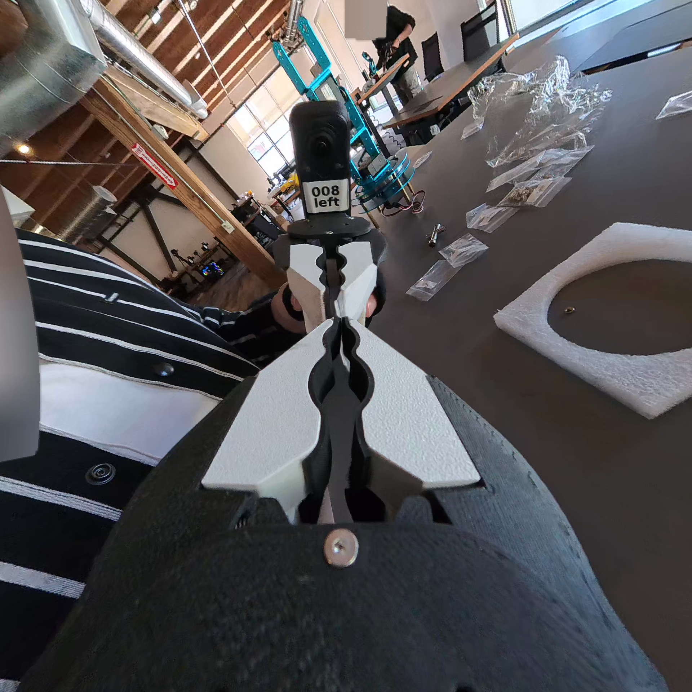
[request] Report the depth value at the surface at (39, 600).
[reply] 4.9 in
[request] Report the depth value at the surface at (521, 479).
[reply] 2.6 in
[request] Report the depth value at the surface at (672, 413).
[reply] 5.8 in
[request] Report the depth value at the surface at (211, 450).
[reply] 2.8 in
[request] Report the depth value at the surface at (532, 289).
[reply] 9.3 in
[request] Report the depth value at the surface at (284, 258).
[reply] 8.3 in
